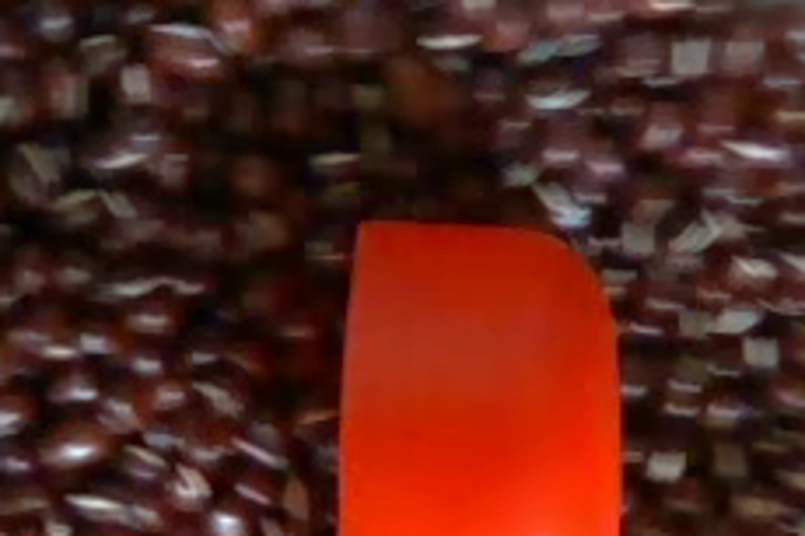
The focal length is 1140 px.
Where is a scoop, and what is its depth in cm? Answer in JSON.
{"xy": [481, 331], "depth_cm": 11.6}
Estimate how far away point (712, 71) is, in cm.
14.3
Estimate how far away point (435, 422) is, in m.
0.111
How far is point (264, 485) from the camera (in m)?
0.140
